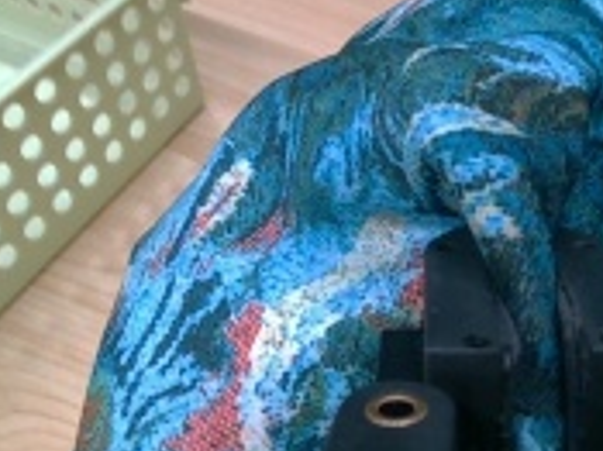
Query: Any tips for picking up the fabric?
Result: Pinch a raised fold gently and lift slowly so it doesn't snag or slip.
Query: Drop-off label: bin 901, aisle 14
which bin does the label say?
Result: Bin 901
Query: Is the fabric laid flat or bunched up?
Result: Bunched up
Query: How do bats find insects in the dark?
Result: Most insect-eating bats use echolocation, making high-pitched calls and listening for the echoes.
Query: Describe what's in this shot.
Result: A black gripper is at a bunched, multicoloured patterned cloth, mostly blue, with a light-coloured basket with round holes nearby on a wood-look surface.
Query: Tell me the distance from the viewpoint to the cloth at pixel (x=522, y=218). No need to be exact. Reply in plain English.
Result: About 0.09 m from the camera.
